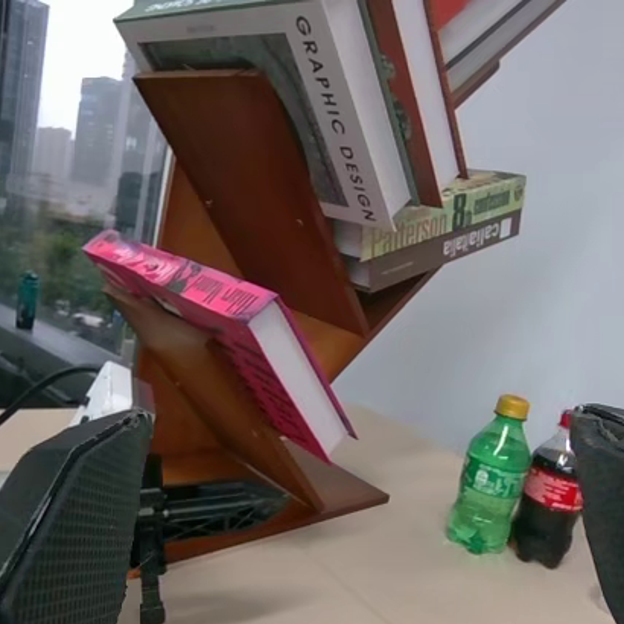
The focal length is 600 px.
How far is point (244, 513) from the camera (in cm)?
38.6
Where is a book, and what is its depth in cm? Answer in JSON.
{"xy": [210, 327], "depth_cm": 41.1}
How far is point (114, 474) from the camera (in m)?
0.086
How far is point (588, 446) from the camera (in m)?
0.094
